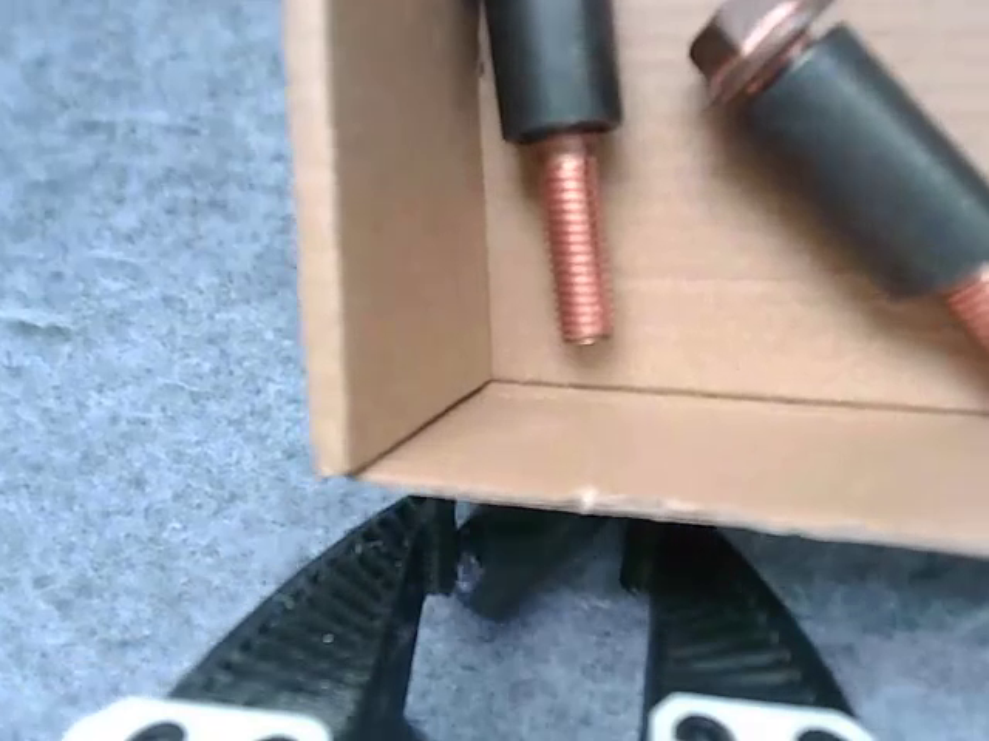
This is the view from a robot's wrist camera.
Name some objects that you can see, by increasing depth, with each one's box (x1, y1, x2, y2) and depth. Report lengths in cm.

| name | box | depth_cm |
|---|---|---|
| copper bolt with black sleeve | [691, 0, 989, 350] | 8.6 |
| copper bolt with black sleeve | [485, 0, 623, 346] | 9.3 |
| brown cardboard box | [286, 0, 989, 554] | 11.0 |

